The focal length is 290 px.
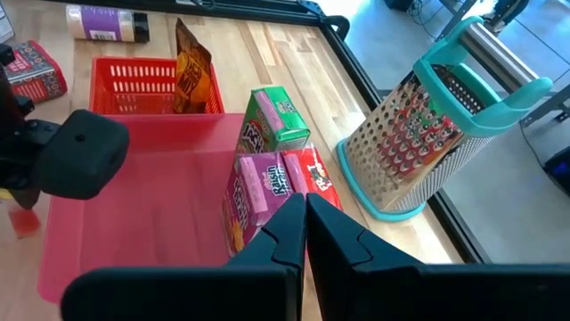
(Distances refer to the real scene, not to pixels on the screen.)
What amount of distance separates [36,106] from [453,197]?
1.98 meters

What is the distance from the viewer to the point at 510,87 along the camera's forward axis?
0.27 metres

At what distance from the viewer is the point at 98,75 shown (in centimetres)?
36.5

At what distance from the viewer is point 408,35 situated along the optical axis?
9.488 ft

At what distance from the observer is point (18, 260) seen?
27.1 centimetres

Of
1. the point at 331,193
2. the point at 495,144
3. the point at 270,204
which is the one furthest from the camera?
the point at 495,144

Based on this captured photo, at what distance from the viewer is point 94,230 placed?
0.999ft

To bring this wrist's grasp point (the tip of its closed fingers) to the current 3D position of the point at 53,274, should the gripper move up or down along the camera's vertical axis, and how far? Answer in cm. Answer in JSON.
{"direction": "down", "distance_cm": 7.3}

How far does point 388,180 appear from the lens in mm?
385

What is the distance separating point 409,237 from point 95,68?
1.563 ft

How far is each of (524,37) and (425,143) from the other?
4233mm

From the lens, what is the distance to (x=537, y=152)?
2335 millimetres

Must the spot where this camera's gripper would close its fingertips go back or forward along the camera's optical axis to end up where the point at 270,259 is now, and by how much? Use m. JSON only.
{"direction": "back", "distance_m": 0.049}

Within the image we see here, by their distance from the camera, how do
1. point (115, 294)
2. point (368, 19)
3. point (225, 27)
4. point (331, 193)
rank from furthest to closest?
point (368, 19)
point (225, 27)
point (331, 193)
point (115, 294)

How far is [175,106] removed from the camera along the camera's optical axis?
1.393 ft

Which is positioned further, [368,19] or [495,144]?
[368,19]

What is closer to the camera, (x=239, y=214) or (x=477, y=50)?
(x=239, y=214)

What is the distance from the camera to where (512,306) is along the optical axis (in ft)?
0.12

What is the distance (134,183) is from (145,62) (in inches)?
6.57

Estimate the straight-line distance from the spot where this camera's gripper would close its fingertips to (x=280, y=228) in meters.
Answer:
0.04

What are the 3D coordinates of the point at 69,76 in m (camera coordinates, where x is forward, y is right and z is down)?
(0.409, -0.304, -0.118)

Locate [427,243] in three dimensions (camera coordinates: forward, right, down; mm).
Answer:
(419, 210, 123)

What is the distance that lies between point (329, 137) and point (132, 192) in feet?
1.00

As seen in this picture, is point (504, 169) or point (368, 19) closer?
point (504, 169)

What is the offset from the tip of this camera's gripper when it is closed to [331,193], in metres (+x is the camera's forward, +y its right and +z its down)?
(0.156, 0.034, 0.013)

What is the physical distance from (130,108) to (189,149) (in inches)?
4.22

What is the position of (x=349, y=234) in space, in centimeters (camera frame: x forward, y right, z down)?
(7.2, 1.6, 1.9)
